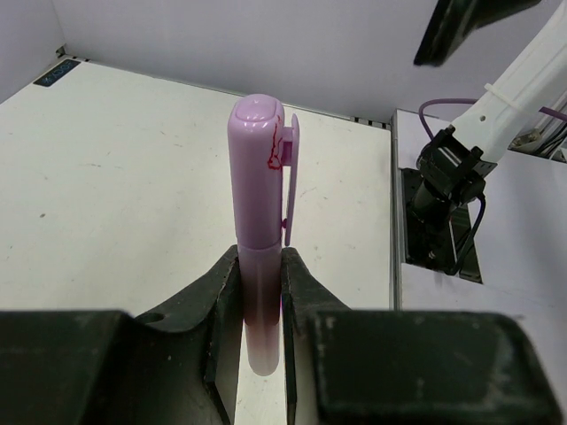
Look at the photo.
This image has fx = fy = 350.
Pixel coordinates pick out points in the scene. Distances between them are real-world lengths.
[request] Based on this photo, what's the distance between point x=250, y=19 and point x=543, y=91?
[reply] ~50.4 cm
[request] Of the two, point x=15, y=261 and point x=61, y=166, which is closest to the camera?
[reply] point x=15, y=261
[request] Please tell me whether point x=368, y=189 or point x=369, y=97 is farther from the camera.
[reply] point x=369, y=97
